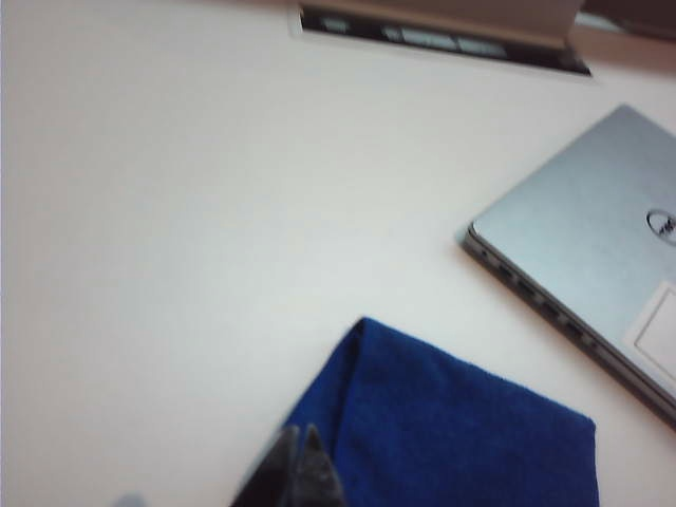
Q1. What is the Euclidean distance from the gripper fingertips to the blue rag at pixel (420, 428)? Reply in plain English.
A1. Distance from the fingertips to the blue rag at pixel (420, 428): 190 millimetres.

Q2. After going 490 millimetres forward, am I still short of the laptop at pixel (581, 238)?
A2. no

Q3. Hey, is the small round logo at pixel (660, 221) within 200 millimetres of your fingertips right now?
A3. no

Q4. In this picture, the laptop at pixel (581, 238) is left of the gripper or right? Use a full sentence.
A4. To reach the laptop at pixel (581, 238), the hand has to go right.

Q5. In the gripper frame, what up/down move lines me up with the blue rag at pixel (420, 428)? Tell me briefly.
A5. It's 135 millimetres down in the gripper's frame.

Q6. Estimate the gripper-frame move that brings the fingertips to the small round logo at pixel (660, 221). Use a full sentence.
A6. You'd move 285 millimetres to the right, 102 millimetres down and 327 millimetres forward.

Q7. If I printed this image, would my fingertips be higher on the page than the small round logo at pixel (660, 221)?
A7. No.

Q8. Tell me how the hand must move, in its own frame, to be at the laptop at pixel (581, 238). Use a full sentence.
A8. Move 195 millimetres to the right, 97 millimetres down and 284 millimetres forward.

